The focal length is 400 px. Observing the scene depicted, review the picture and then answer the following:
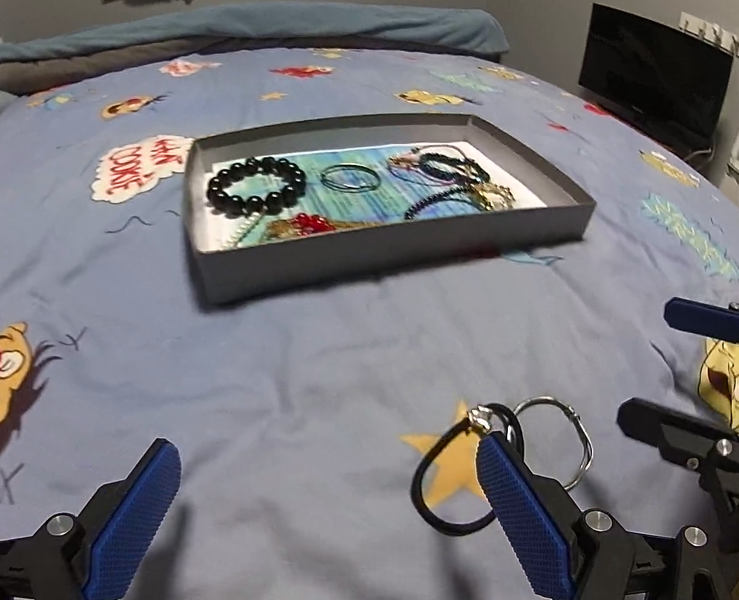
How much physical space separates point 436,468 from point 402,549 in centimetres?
3.7

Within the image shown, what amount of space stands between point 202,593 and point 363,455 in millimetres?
81

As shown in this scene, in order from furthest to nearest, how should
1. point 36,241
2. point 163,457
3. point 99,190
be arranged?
point 99,190 > point 36,241 > point 163,457

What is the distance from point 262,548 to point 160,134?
46.2 centimetres

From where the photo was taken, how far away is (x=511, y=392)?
0.18 m

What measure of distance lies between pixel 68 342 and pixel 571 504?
23.4 centimetres

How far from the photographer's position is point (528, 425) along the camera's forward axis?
165 mm

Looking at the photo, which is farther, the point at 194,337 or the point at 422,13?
the point at 422,13

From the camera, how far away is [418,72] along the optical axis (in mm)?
765

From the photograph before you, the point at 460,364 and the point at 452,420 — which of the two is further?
the point at 460,364

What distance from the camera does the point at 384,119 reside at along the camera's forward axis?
369 millimetres

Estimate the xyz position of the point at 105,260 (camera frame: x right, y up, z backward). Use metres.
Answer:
(-0.177, 0.030, -0.224)

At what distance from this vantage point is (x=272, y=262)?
205 millimetres

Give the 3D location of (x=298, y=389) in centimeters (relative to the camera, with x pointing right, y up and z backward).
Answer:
(-3.1, -3.9, -16.9)

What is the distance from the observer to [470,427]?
161 mm

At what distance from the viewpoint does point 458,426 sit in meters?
0.16

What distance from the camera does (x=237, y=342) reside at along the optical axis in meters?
0.19
